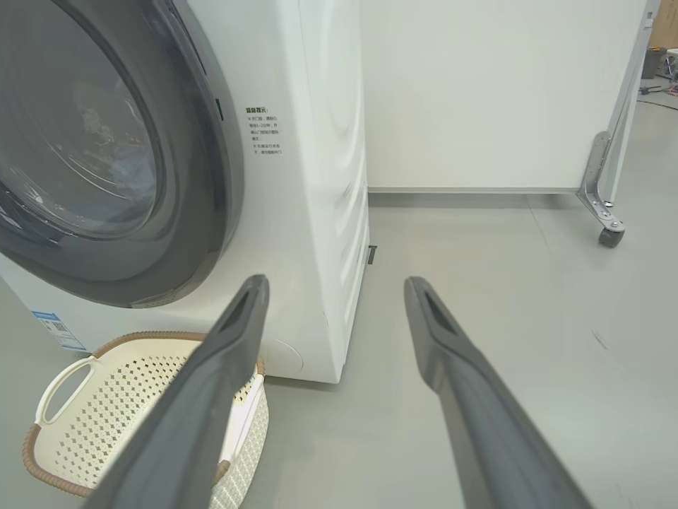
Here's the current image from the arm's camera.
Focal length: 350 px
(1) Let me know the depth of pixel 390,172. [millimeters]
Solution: 1011 millimeters
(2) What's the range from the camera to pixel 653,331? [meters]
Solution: 0.654 meters
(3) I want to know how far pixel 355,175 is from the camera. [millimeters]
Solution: 627 millimeters
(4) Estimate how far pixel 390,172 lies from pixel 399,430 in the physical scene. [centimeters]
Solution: 69.6 centimeters
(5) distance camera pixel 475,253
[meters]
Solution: 0.884 meters
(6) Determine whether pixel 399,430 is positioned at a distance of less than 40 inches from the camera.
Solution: yep
